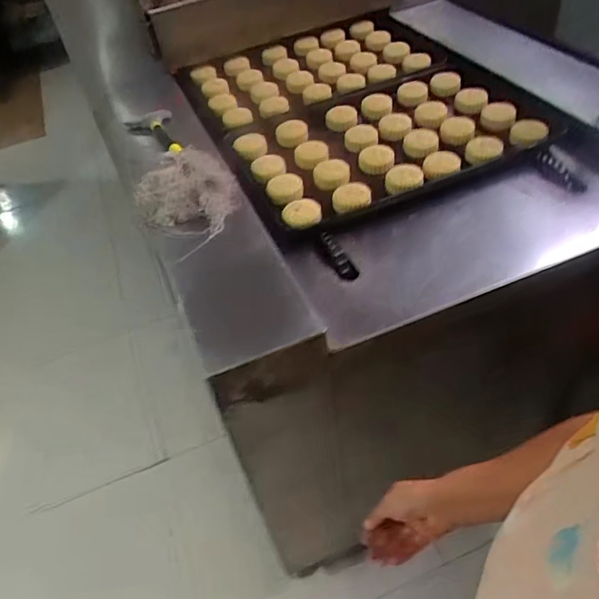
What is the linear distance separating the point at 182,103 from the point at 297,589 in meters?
1.207

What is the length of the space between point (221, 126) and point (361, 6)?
700 mm

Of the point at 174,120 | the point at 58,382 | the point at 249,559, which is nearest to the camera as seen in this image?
the point at 174,120

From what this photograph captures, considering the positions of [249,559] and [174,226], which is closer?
[174,226]

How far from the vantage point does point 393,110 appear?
1.248 metres

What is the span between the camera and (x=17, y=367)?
2217 mm

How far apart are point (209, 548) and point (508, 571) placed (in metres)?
1.389

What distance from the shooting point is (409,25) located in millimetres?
1584

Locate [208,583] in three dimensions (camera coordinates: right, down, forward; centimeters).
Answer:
(-25.9, 81.1, 152.6)

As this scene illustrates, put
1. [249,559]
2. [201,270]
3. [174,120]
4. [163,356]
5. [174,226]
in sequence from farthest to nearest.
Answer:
[163,356] → [249,559] → [174,120] → [174,226] → [201,270]

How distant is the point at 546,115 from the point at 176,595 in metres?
1.541

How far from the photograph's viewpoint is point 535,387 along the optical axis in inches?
37.07

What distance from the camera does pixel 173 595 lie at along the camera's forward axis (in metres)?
1.512

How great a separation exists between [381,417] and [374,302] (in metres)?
0.220

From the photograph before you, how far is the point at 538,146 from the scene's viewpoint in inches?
40.89

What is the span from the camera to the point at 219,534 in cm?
156.1

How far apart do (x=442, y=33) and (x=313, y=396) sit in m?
1.147

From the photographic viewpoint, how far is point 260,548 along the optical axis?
154.2 centimetres

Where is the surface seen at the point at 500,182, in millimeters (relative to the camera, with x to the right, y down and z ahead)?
(379, -221, 1009)

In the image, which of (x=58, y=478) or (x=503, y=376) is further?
(x=58, y=478)

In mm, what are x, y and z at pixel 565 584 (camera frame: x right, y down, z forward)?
(143, 153, 287)

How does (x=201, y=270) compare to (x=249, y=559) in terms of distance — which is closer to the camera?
(x=201, y=270)

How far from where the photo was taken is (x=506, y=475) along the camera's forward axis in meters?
0.557
